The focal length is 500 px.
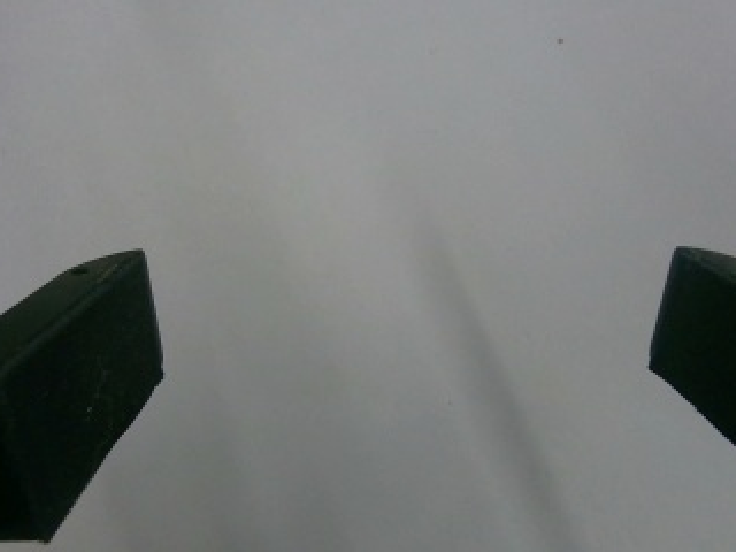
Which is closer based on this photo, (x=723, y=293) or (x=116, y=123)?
(x=723, y=293)

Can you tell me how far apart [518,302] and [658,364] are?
0.094m

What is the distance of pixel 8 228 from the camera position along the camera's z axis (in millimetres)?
204

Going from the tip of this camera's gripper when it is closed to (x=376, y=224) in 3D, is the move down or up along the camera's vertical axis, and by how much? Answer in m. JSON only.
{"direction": "up", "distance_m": 0.026}

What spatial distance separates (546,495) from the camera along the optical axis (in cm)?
17.3

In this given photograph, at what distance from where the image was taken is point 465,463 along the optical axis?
0.581 ft

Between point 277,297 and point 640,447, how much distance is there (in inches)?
5.55

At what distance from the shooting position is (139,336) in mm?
84

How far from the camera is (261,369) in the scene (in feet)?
0.615

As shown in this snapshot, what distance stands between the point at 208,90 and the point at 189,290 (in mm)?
84

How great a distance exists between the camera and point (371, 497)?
178 mm

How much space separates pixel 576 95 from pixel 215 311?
0.536 ft

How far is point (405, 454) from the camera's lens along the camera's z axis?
179 millimetres

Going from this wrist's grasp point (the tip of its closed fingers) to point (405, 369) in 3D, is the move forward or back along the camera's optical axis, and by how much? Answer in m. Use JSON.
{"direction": "forward", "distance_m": 0.071}

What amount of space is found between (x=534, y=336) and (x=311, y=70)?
0.138 m

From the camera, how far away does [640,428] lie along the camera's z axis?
0.572 ft

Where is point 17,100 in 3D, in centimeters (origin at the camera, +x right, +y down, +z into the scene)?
(-15.1, -7.6, 21.3)

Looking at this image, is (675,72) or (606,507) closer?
(606,507)

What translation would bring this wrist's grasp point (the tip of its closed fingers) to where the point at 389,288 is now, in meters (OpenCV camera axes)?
(-0.001, -0.002, 0.076)

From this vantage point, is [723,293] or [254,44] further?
[254,44]

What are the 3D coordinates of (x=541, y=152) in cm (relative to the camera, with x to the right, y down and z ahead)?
(6.7, -4.7, 19.2)

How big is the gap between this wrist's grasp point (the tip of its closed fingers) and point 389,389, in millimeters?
79

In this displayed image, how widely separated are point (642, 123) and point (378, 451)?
6.27 inches

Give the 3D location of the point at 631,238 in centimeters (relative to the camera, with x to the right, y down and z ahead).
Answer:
(9.7, -1.4, 18.4)

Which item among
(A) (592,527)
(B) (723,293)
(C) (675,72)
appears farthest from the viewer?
(C) (675,72)

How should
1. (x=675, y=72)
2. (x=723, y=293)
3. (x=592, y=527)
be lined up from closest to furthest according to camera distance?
1. (x=723, y=293)
2. (x=592, y=527)
3. (x=675, y=72)

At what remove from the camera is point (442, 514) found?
0.175 metres
